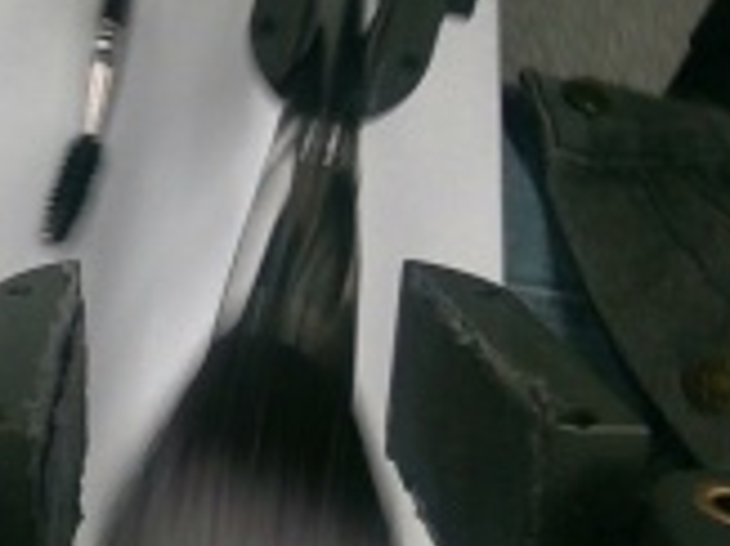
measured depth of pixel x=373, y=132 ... 0.231 meters
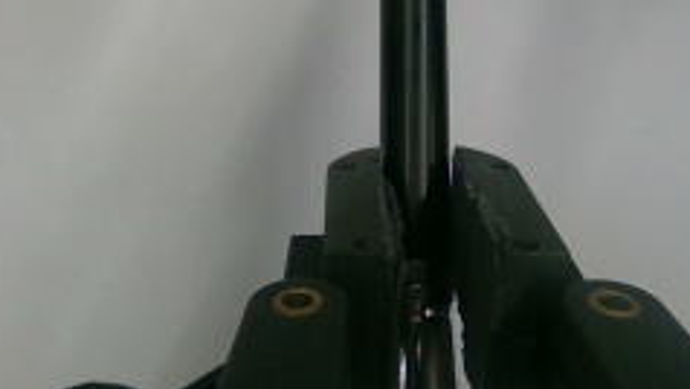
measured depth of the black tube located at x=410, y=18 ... 0.092 meters
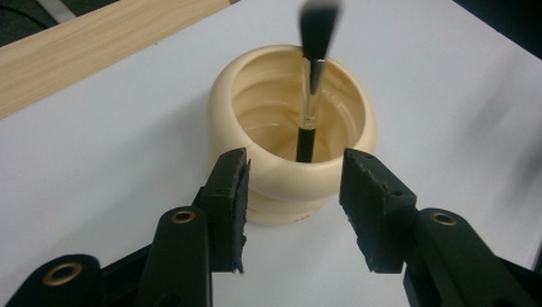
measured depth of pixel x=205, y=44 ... 0.290 meters
